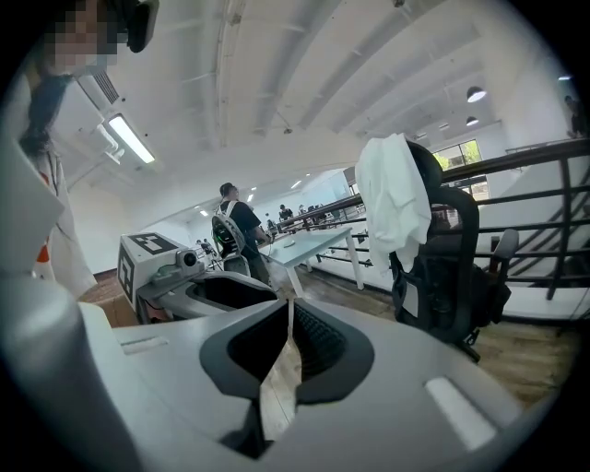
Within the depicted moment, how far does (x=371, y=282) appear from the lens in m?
1.388

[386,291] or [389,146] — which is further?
[386,291]

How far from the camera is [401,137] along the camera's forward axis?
0.804 ft

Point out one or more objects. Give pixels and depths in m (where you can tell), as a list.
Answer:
- chair [452,268]
- garment [392,207]: 0.296 m

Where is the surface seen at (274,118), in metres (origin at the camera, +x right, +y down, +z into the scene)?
(-0.523, -2.897, 2.893)

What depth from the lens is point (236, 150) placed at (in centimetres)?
324.7

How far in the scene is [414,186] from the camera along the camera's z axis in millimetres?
241

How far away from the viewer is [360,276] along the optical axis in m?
1.394

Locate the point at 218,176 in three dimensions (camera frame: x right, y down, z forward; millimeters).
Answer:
(-1983, -1495, 3223)

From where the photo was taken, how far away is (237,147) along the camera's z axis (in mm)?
3230

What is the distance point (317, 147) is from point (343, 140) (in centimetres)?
125.6

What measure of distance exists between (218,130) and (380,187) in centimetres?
348.2

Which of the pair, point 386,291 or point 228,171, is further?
point 228,171

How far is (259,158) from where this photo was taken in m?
3.546

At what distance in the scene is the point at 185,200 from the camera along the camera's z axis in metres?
2.996

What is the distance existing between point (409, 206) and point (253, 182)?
3885mm

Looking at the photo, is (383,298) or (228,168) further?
(228,168)

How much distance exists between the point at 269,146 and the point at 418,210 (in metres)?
4.257
